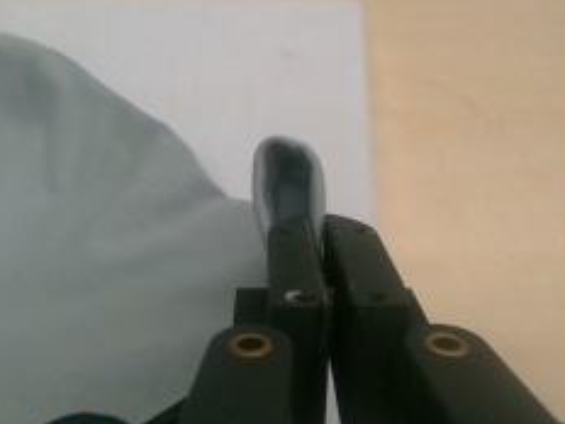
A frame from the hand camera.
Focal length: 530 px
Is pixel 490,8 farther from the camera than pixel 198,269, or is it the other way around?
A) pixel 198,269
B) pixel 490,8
B
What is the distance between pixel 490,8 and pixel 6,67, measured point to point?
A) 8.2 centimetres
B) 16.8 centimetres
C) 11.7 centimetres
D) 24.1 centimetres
D
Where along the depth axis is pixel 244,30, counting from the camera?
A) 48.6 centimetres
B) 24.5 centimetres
B
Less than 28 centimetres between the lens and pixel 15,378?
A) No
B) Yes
B
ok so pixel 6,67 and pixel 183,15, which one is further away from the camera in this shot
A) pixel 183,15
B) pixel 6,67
A
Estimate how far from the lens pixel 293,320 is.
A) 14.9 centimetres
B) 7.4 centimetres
B
